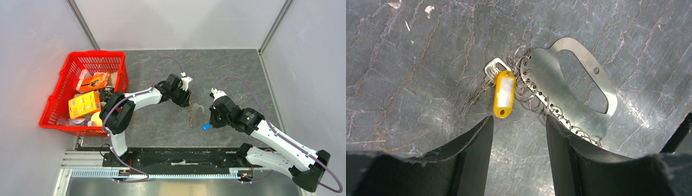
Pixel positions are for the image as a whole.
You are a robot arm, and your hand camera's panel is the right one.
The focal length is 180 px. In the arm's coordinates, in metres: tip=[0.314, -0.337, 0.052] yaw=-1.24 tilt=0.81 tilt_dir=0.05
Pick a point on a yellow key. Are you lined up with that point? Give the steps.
Yellow key: at (504, 93)
Going straight down, the gripper lands at: (510, 112)
Gap right in the picture ≈ -0.007 m
Gap up in the picture ≈ 0.020 m
Picture right, in the arm's axes = (cos(yaw), sin(yaw)) = (cos(-1.24), sin(-1.24)) = (0.325, -0.946)
Picture up, in the arm's axes = (-sin(yaw), cos(yaw)) = (0.946, 0.325)
Move = gap right × picture right + gap up × picture up = -0.007 × (0.325, -0.946) + 0.020 × (0.946, 0.325) = (0.017, 0.013) m
New position = tip + move = (0.314, -0.337) + (0.017, 0.013) = (0.331, -0.324) m
Length of the move = √(0.017² + 0.013²) = 0.021 m
Lined up (within 0.02 m)? 0.021 ≥ 0.02, so no
